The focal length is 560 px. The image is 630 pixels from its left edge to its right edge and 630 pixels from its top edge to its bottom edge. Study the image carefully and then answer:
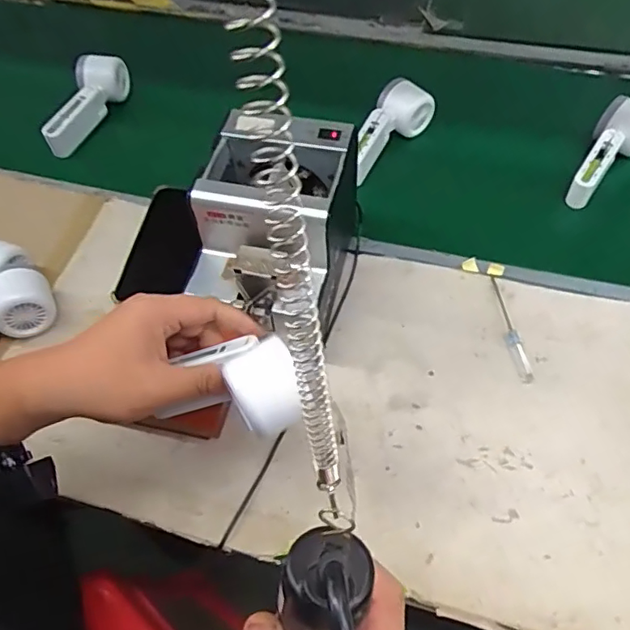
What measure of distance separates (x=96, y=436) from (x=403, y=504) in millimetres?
287

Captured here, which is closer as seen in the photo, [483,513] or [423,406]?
[483,513]

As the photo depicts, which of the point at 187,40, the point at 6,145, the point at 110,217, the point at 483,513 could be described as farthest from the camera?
the point at 6,145

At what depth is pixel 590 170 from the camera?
0.647 metres

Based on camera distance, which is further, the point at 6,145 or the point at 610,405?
the point at 6,145

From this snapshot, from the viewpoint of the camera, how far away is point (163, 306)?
393 mm

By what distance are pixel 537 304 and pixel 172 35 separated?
90.8 cm

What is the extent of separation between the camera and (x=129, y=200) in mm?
691

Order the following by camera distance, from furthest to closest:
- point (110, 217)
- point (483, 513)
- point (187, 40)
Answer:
point (187, 40), point (110, 217), point (483, 513)

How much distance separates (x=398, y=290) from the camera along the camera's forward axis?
1.931 feet

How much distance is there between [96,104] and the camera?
80.7cm

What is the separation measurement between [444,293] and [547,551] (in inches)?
10.23

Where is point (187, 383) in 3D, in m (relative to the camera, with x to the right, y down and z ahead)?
(-0.090, 0.048, 0.393)

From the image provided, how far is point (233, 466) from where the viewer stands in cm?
48.8

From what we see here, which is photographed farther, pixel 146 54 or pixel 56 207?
pixel 146 54

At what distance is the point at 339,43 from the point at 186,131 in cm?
29.1

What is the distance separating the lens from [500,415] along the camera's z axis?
505 mm

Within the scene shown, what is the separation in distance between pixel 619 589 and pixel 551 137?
23.79 inches

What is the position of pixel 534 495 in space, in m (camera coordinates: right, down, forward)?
(0.181, 0.150, 0.462)

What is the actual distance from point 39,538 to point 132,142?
59.4 cm

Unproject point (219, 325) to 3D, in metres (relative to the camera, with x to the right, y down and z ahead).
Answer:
(-0.072, 0.008, 0.419)

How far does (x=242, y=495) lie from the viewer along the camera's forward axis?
47.2 cm

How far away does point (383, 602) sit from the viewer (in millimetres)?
268
